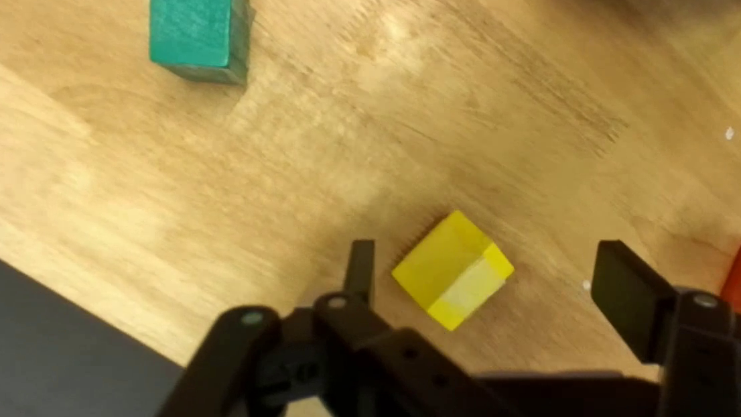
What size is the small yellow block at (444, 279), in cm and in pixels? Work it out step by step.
Actual size ~ 4.1 cm
Opposite edges: (418, 304), (488, 238)
Size in pixels = sqrt((488 - 418)**2 + (304 - 238)**2) = 96 px
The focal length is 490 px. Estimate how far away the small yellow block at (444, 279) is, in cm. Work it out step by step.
Depth = focal length * actual size / size in pixels = 490 * 4.1 / 96 = 20.9 cm
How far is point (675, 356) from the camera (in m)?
0.09
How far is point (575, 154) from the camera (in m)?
0.24
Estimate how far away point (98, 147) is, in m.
0.22
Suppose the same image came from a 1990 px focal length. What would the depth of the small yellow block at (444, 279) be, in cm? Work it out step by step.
Depth = focal length * actual size / size in pixels = 1990 * 4.1 / 96 = 85.0 cm
